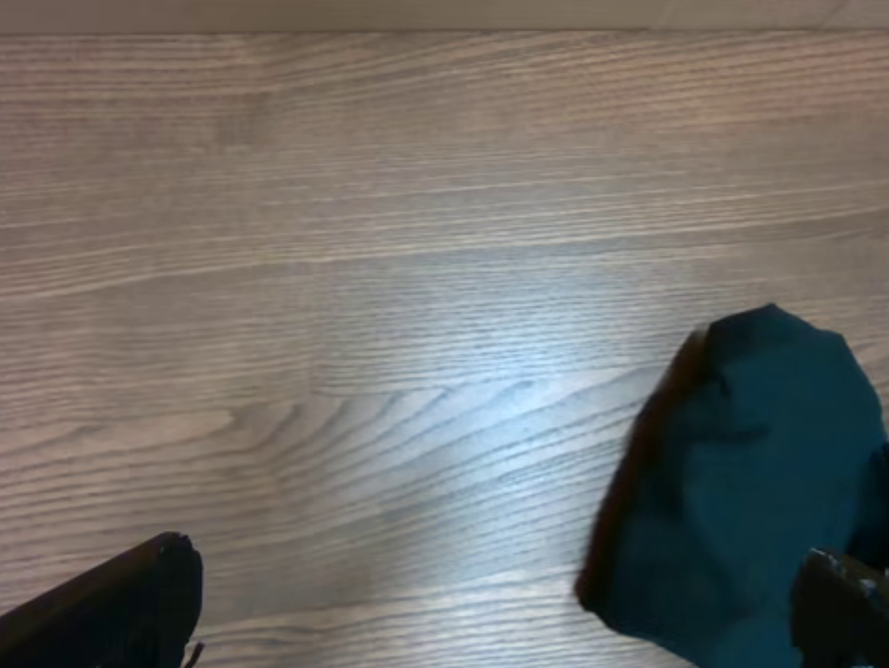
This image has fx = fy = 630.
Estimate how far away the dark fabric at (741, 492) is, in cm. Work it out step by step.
True size: about 14.1 cm
Edges: (660, 453), (881, 561)
Size in pixels = sqrt((881 - 660)^2 + (561 - 453)^2) = 246 px
Distance = focal length * true size / size in pixels = 630 * 14.1 / 246 = 36.1 cm
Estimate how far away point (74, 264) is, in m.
0.38
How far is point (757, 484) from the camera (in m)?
0.38
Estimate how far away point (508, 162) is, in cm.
43.7
